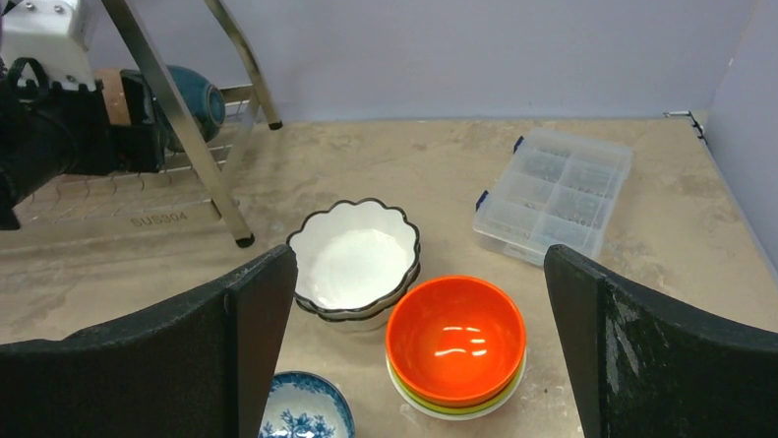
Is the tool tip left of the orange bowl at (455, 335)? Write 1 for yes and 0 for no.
1

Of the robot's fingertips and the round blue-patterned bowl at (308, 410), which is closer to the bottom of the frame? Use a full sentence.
The round blue-patterned bowl at (308, 410) is closer to the bottom edge than the robot's fingertips.

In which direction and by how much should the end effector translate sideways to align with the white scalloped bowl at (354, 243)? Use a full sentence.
Measured left/right from the fingertips, the white scalloped bowl at (354, 243) sits 7.8 centimetres to the left.

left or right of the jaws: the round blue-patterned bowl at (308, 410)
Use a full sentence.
To grasp the round blue-patterned bowl at (308, 410), the jaws have to slide left.

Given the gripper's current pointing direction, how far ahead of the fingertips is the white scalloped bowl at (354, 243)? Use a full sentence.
The approach depth from the fingertips to the white scalloped bowl at (354, 243) is about 19.0 centimetres.

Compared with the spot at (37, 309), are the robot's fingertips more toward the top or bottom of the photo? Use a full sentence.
The robot's fingertips are closer to the top edge than the spot at (37, 309).

